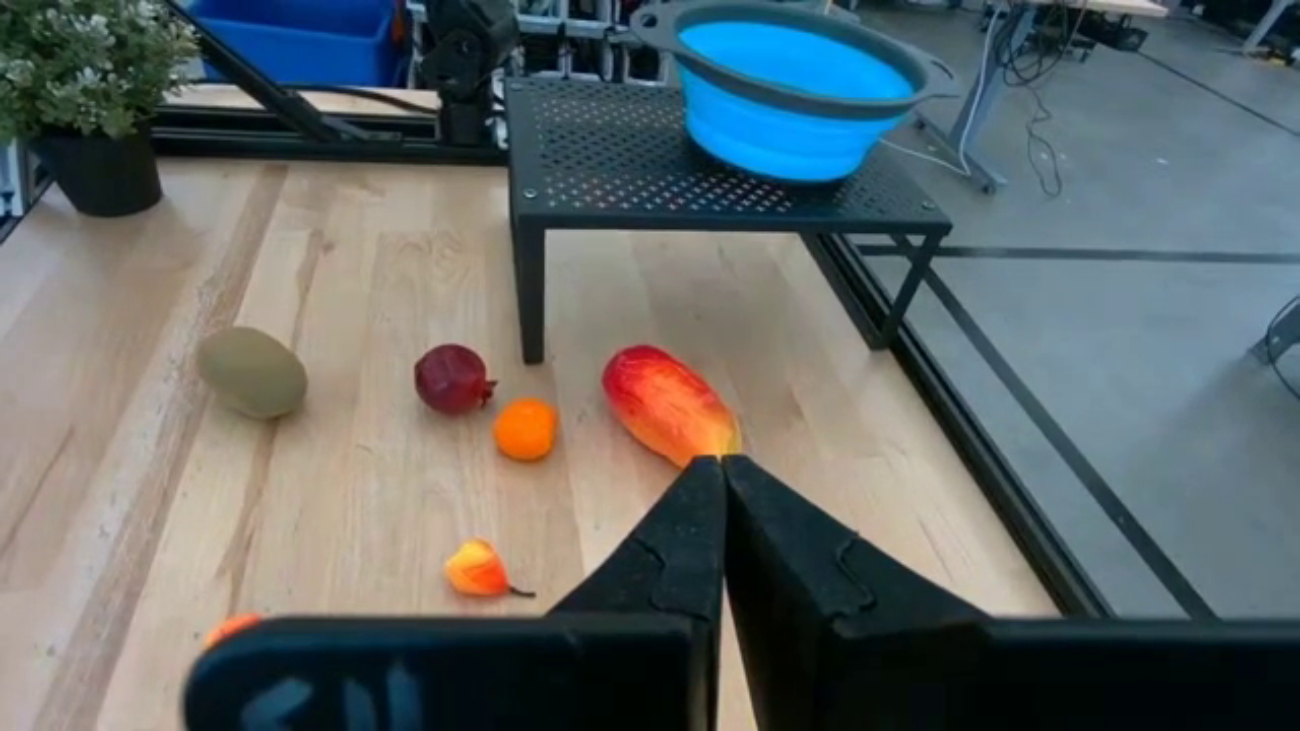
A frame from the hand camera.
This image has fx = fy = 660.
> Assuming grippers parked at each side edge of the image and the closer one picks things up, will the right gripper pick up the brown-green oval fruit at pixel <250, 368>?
no
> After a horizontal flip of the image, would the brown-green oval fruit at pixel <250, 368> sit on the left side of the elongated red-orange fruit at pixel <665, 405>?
no
